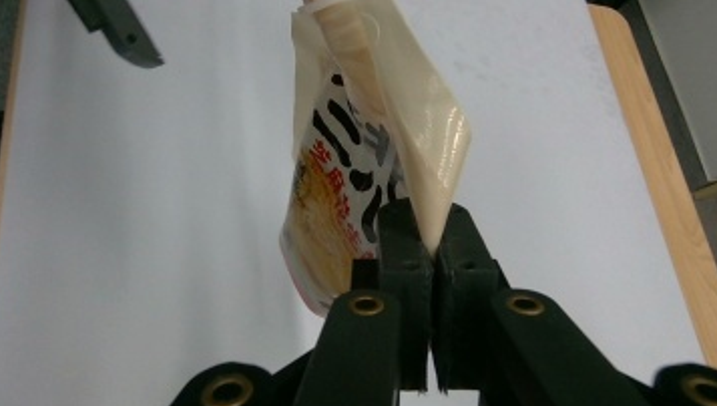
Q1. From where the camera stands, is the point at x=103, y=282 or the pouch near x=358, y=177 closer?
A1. the pouch near x=358, y=177

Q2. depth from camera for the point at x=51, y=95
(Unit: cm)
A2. 27.9 cm

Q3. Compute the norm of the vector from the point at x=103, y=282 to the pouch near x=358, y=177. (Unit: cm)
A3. 20.1 cm

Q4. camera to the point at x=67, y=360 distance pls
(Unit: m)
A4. 0.233 m

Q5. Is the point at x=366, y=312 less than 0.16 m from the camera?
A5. yes

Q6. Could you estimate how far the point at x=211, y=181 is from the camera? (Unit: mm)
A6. 288 mm

